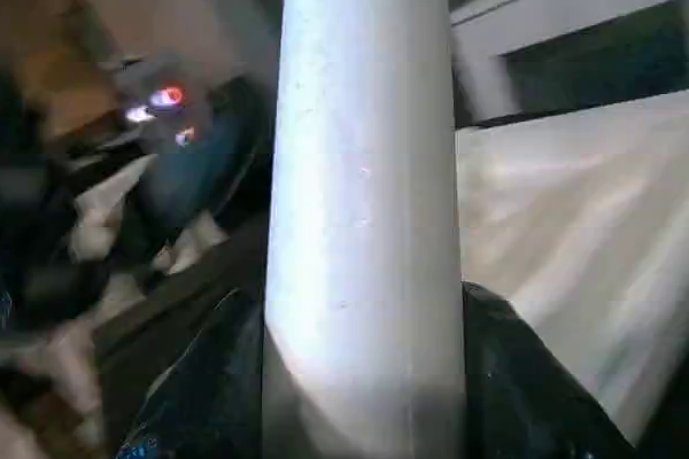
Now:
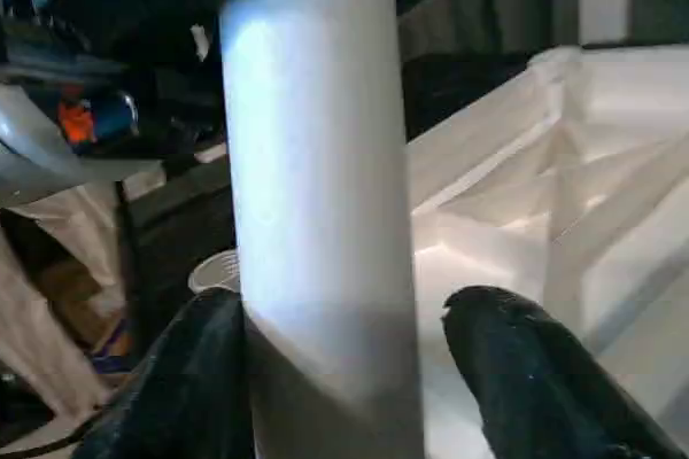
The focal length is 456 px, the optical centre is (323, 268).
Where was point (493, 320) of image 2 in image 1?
on the gripper
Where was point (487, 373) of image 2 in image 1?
on the gripper
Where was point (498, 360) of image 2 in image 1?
on the gripper
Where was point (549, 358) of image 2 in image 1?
on the gripper
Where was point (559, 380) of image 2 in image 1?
on the gripper
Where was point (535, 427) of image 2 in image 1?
on the gripper
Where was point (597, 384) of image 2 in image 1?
on the gripper
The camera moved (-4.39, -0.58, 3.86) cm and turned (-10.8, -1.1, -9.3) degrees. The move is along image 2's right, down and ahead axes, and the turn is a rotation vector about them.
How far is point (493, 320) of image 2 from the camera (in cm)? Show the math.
In image 1: it moves with the camera, so can't triangulate
Depth ≈ 8.4 cm
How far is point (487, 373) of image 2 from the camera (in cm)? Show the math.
In image 1: it moves with the camera, so can't triangulate
Depth ≈ 8.2 cm
